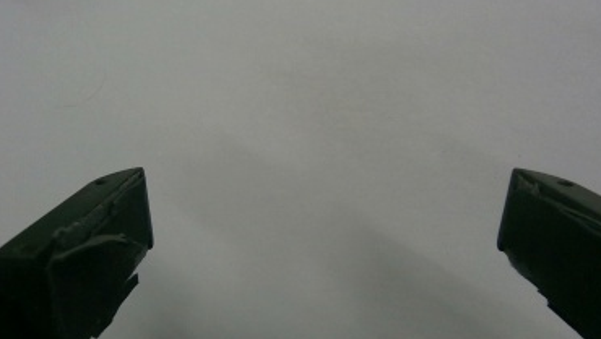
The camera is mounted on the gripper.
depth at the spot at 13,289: 55 mm
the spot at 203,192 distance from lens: 161 mm
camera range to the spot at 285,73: 181 mm
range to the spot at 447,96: 167 mm
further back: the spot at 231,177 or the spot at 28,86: the spot at 28,86
